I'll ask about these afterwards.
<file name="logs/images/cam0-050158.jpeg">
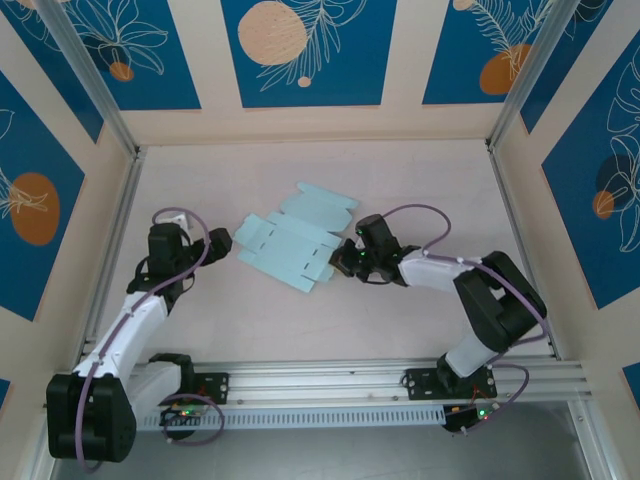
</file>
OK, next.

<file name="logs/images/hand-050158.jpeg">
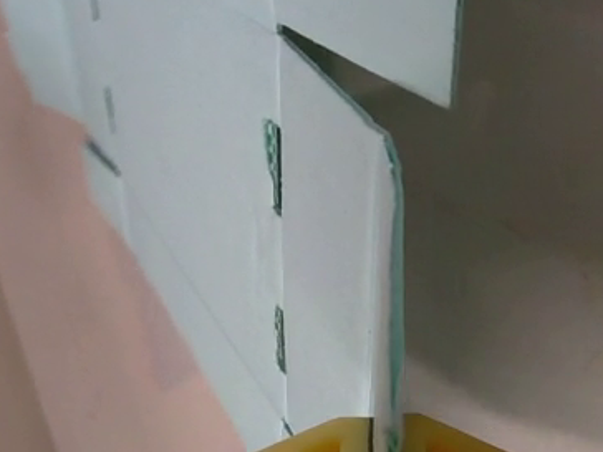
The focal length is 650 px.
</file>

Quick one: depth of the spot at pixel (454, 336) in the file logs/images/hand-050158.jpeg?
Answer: I'd estimate 144 millimeters.
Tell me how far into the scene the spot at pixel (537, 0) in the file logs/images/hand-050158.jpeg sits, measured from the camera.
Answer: The depth is 104 millimeters.
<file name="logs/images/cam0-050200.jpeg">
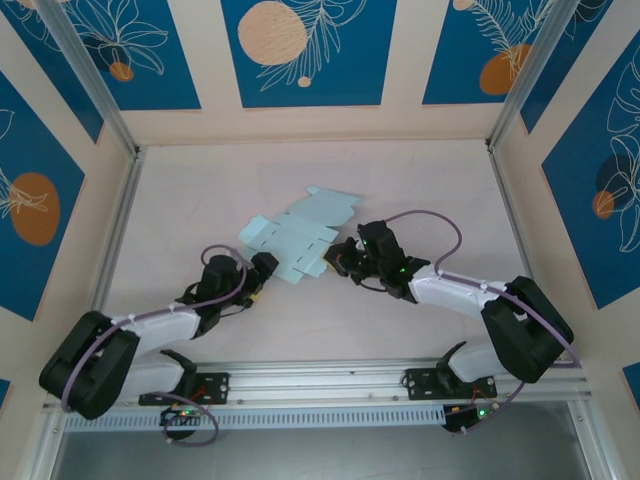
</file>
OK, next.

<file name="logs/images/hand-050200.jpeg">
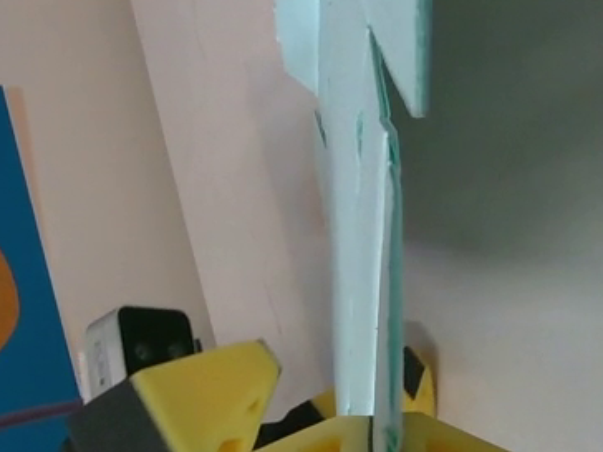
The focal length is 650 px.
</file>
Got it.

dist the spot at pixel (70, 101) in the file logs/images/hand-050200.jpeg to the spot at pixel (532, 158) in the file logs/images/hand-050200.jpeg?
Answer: Approximately 599 millimeters.
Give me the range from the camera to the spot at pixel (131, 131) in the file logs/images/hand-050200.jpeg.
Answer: The depth is 717 millimeters.
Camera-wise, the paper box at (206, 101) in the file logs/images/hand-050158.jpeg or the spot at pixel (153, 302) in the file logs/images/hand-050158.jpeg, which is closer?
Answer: The paper box at (206, 101) in the file logs/images/hand-050158.jpeg is closest.
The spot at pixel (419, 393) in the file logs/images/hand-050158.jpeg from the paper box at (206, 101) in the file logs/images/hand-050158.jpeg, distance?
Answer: Close to 94 millimeters.
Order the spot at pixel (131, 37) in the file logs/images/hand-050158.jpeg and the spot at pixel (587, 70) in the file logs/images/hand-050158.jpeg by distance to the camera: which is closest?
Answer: The spot at pixel (587, 70) in the file logs/images/hand-050158.jpeg is closest.
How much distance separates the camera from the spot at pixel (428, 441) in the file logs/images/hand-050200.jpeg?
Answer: Maybe 81 millimeters.
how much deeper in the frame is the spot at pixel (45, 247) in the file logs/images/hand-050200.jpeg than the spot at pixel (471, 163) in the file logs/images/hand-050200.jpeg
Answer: Around 445 millimeters deeper.
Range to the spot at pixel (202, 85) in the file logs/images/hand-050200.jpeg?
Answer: 507 millimeters from the camera.
